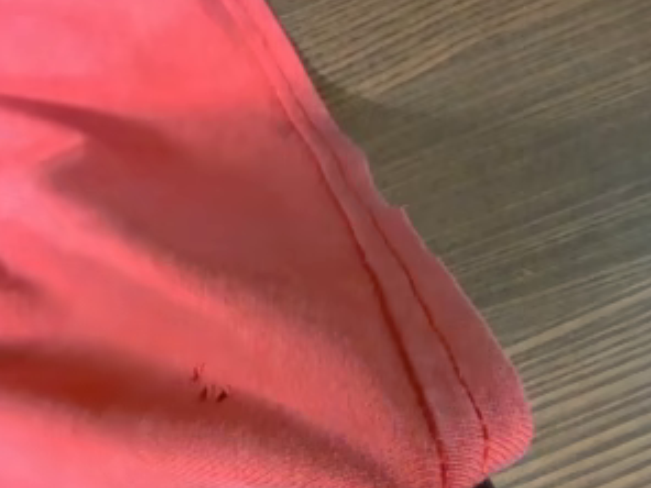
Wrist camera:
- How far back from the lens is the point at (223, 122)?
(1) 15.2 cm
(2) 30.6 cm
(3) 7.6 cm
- 2
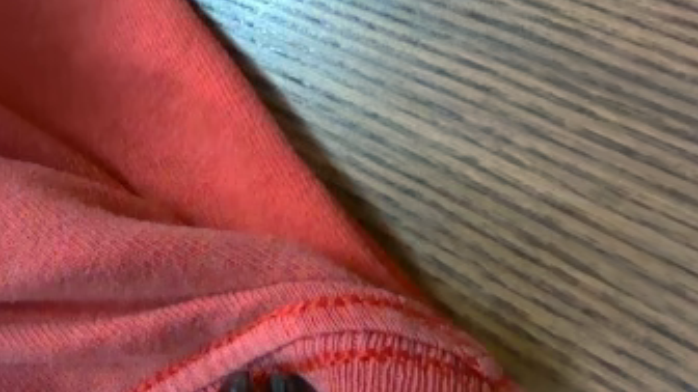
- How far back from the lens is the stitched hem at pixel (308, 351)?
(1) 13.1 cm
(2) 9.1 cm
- 2
